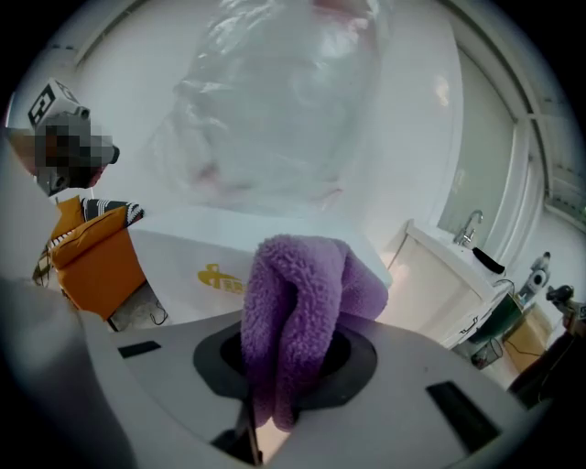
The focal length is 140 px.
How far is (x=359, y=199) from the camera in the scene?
0.51 meters

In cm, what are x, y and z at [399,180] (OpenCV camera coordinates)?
(45.3, -22.7, 47.3)

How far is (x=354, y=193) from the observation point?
493mm

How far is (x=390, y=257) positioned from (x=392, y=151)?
1.805 feet

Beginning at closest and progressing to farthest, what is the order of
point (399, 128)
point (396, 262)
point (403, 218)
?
point (399, 128) → point (403, 218) → point (396, 262)

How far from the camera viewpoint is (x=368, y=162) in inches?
17.07

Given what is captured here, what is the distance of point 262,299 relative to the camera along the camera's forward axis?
0.203 ft

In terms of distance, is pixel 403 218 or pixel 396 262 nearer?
pixel 403 218

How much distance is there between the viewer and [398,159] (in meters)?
0.43

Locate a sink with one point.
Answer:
(461,260)

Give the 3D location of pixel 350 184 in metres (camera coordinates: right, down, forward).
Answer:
(0.216, -0.187, 0.474)

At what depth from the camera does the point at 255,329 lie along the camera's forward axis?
61mm

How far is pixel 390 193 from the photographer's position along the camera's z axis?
0.50 m

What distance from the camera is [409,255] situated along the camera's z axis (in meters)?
0.58

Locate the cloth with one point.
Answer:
(298,308)

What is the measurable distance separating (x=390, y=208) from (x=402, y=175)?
0.15 meters

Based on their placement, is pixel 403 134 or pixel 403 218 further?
pixel 403 218

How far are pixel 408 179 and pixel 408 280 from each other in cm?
49.0

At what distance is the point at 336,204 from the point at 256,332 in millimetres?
515
